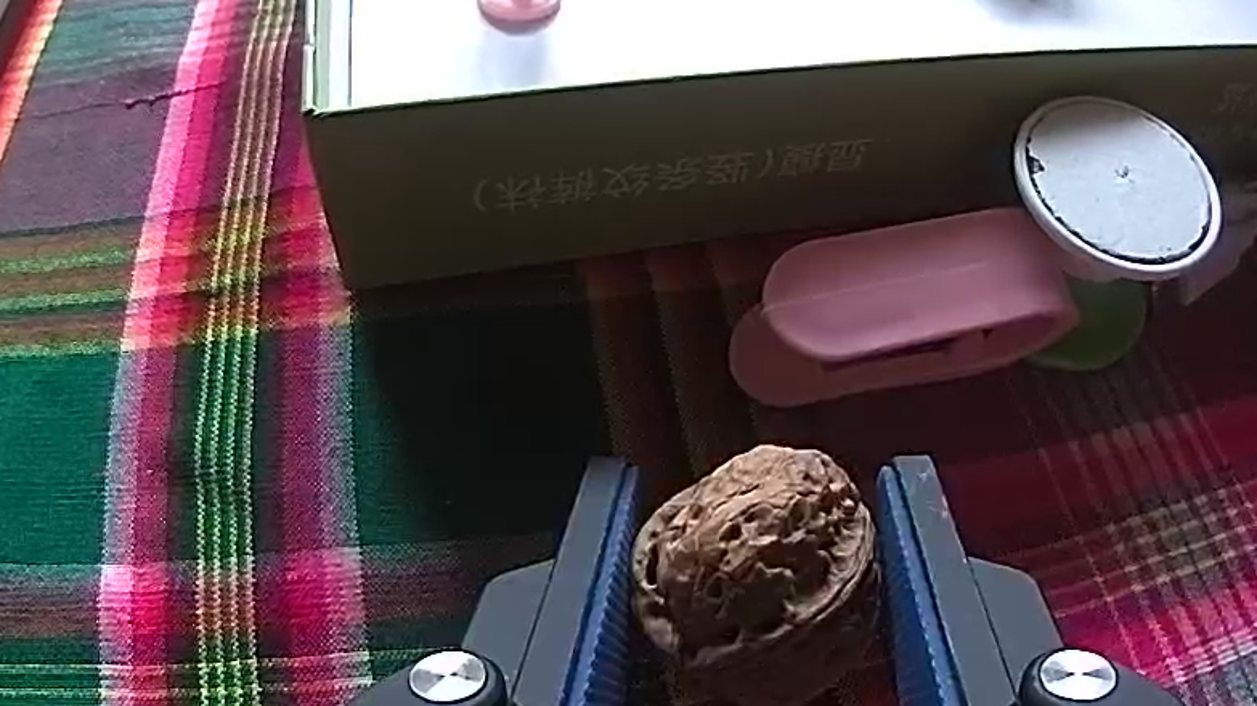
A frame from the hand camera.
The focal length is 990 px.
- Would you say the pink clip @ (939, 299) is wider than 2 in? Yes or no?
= No
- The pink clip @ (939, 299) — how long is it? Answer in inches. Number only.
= 2
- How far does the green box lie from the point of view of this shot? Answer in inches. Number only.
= 5
